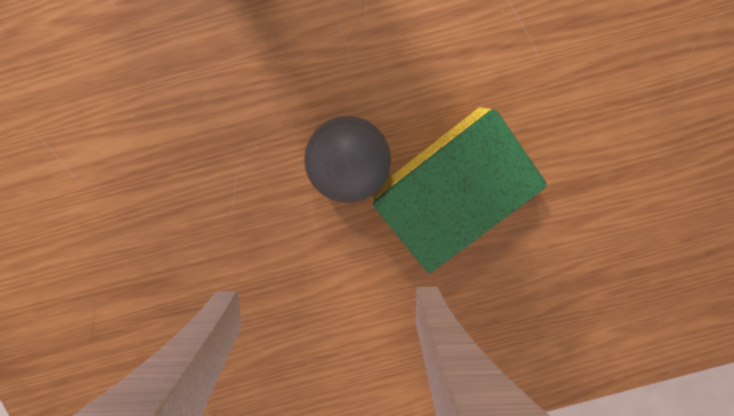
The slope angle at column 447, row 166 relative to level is 0 deg.
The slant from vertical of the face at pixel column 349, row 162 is 83 deg.
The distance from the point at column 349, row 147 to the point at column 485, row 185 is 0.10 meters.
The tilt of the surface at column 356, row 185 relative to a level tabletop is 26 deg.
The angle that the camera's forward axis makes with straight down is 15 deg.
